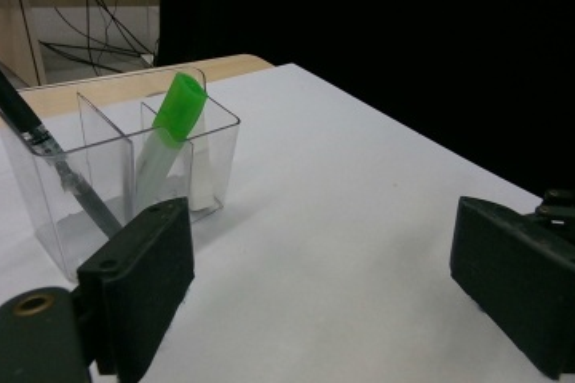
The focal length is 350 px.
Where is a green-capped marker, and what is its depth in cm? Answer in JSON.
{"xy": [171, 126], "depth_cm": 20.9}
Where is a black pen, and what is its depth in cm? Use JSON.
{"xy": [7, 102], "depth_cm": 17.4}
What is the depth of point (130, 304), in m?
0.066
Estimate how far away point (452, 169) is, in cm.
45.8
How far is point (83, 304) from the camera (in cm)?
6.6
